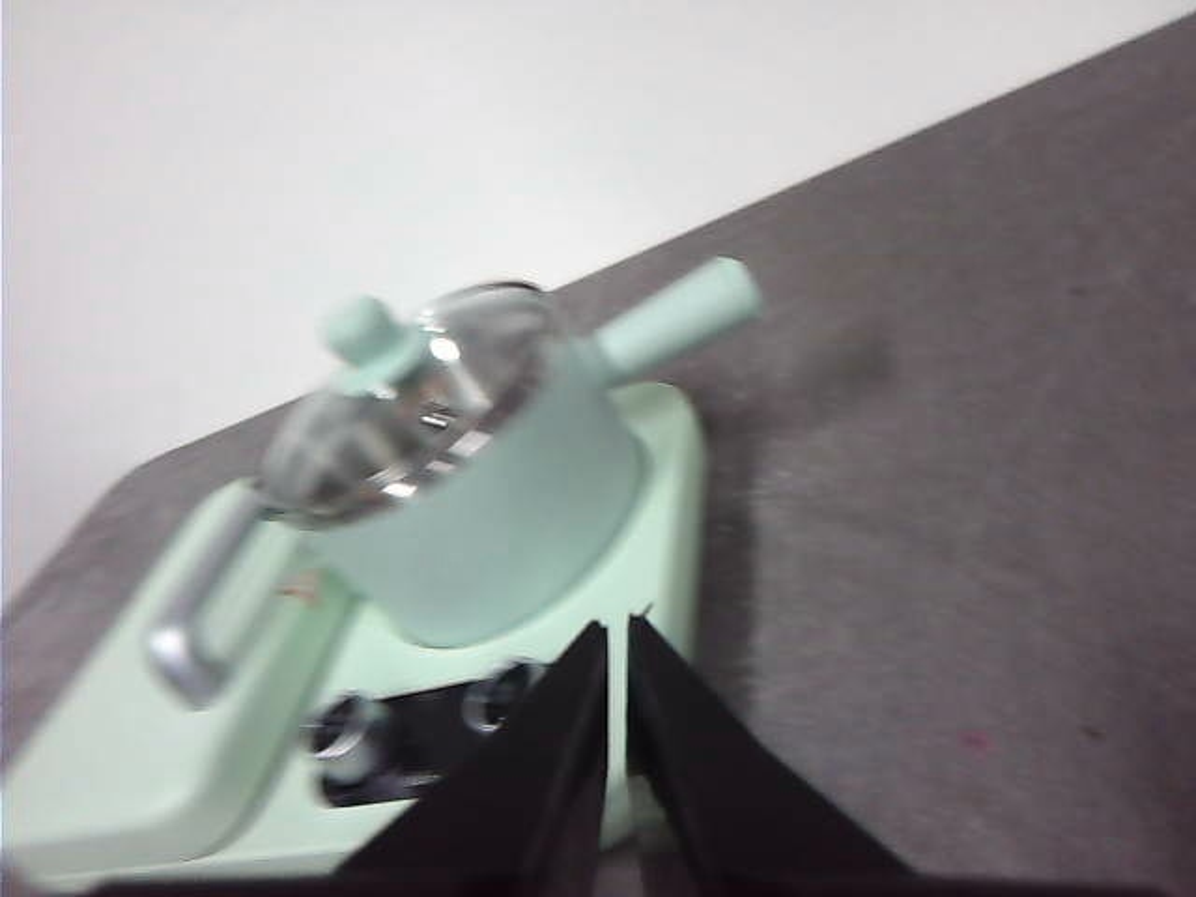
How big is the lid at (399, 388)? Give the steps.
Real size ≈ 14.9 cm
Opposite edges: (260, 473), (543, 301)
Size in the image = √((543 - 260)² + (473 - 301)²) = 331 px
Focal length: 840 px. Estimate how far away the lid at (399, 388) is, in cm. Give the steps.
Distance from the camera = focal length · real size / size in the image = 840 · 14.9 / 331 = 37.8 cm
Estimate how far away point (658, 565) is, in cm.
35.1
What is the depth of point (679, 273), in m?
0.694
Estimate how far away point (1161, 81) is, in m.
0.554
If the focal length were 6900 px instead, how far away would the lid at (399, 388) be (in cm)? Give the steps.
Distance from the camera = focal length · real size / size in the image = 6900 · 14.9 / 331 = 310.6 cm
